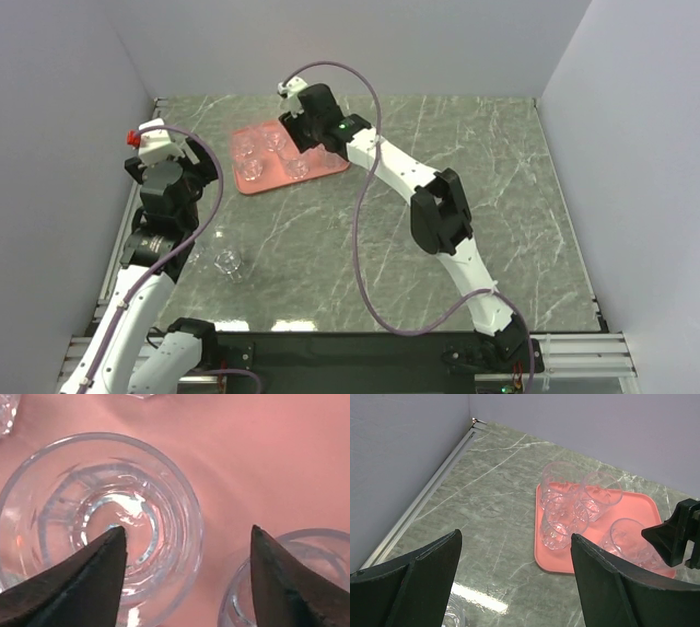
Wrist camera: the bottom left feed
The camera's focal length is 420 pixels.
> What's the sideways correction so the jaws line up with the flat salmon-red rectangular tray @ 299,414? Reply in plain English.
The arm's lateral step to align the jaws with the flat salmon-red rectangular tray @ 299,414 is 6.7 cm right.
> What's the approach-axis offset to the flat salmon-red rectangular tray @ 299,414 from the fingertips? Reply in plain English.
The axial distance from the jaws to the flat salmon-red rectangular tray @ 299,414 is 12.6 cm.
